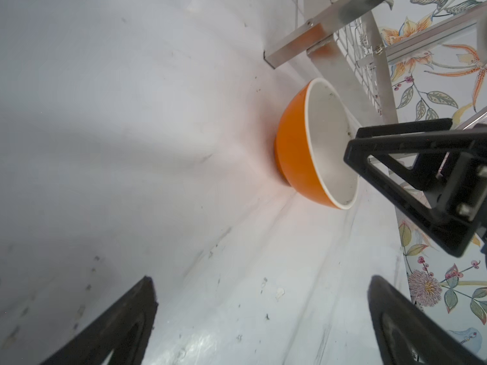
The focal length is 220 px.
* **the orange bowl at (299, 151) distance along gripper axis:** 9.5 cm
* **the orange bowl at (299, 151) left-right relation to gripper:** right
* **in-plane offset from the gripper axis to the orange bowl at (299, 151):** 3.0 cm to the right, then 2.1 cm up
